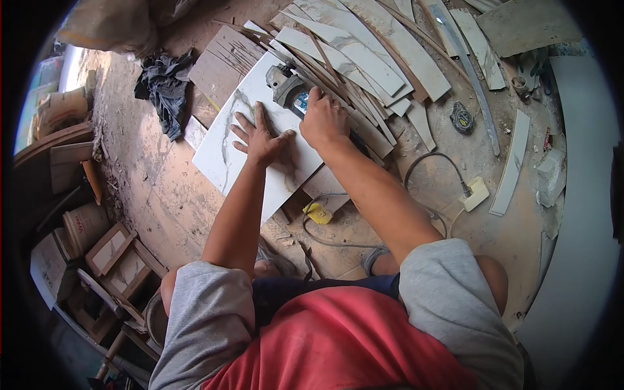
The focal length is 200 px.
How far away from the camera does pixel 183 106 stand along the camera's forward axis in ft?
1.665

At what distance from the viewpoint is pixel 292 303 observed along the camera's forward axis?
0.312m

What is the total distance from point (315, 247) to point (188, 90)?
27.44 inches

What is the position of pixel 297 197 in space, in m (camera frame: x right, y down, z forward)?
(-0.069, 0.012, 0.614)

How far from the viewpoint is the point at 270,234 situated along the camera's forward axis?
0.677 meters

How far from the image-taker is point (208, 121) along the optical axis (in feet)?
1.801

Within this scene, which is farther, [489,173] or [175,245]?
[175,245]

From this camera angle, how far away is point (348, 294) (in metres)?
0.278

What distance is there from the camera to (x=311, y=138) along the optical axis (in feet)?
1.189

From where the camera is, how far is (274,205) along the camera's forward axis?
0.544m

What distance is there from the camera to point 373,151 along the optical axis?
473mm

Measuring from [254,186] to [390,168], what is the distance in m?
0.381

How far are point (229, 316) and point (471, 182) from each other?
2.274 ft

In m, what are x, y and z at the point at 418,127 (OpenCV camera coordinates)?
(0.264, -0.176, 0.474)

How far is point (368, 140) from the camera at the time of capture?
483 millimetres

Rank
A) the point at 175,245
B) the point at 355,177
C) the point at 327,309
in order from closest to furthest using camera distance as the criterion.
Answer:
the point at 327,309 < the point at 355,177 < the point at 175,245

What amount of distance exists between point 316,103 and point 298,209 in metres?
0.359

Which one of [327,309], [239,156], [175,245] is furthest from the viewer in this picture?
[175,245]

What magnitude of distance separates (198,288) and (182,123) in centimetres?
58.5

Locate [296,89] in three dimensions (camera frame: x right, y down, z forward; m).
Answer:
(-0.047, -0.205, 0.358)

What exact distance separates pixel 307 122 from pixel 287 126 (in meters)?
0.114

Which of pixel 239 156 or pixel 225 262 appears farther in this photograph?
pixel 239 156

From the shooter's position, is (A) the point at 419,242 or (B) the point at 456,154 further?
(B) the point at 456,154
